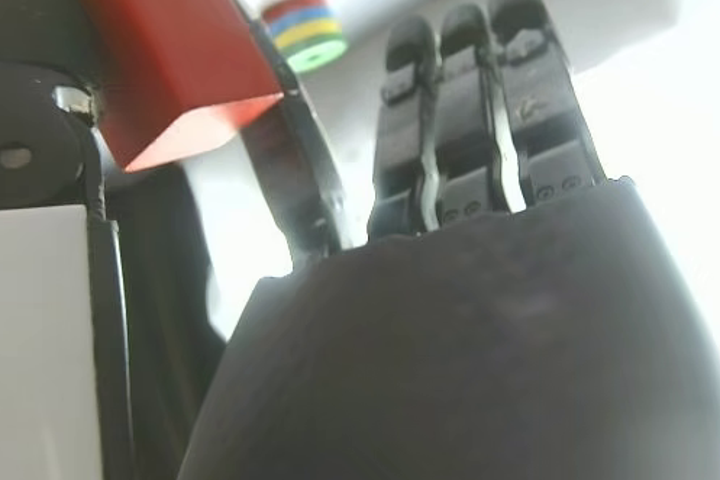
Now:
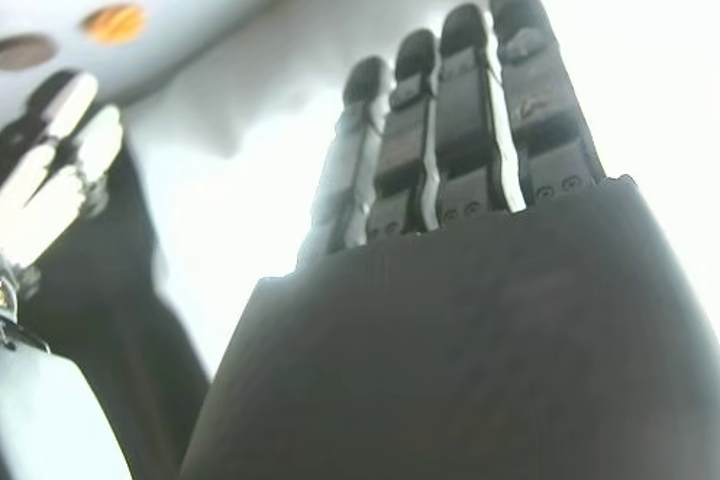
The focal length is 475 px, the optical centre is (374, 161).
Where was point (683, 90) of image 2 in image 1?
out of view
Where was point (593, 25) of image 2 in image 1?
[645, 111]
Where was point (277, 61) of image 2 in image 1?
[331, 117]
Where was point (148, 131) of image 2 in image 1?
[207, 171]
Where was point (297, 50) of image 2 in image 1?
[351, 108]
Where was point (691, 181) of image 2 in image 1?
out of view
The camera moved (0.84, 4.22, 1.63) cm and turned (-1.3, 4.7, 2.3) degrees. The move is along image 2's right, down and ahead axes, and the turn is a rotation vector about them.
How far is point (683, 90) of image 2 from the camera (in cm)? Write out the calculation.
Match in image 1: out of view, so can't triangulate
Estimated depth ≈ 29.9 cm
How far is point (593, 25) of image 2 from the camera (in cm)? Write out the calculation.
Match in image 1: (645, 111)
Lens distortion: small
Without the rotation = (645, 111) rotated by (1.3, -4.7, -2.3) degrees = (594, 93)
Shift in y = 93 − 25 = 68 px
Pixels from centre = 93 − 161 = -68 px
Depth = (focal length × move down − pixels from centre × move ahead) ÷ shift = (475 × 4.22 − (-68) × 1.63) ÷ 68 = (2004.5 − (-110.84)) ÷ 68 = 2115.34 ÷ 68 = 31.1 cm
